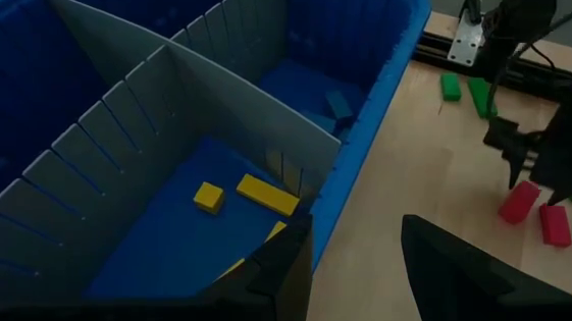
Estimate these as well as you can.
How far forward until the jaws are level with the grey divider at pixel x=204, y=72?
296 millimeters
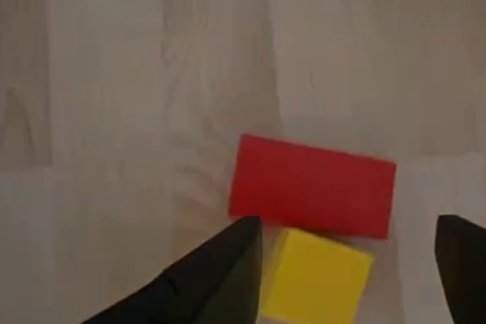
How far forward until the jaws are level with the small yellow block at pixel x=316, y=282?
33 millimeters
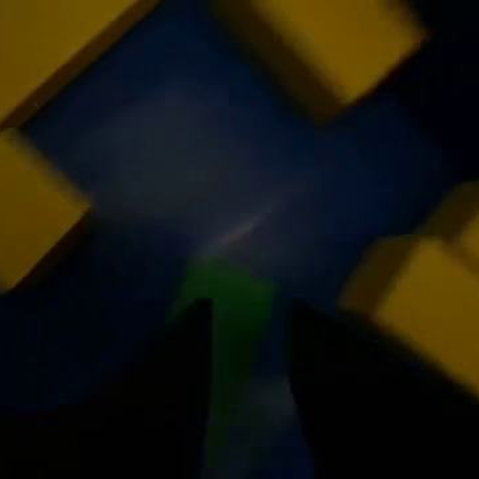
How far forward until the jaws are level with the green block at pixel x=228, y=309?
30 millimeters
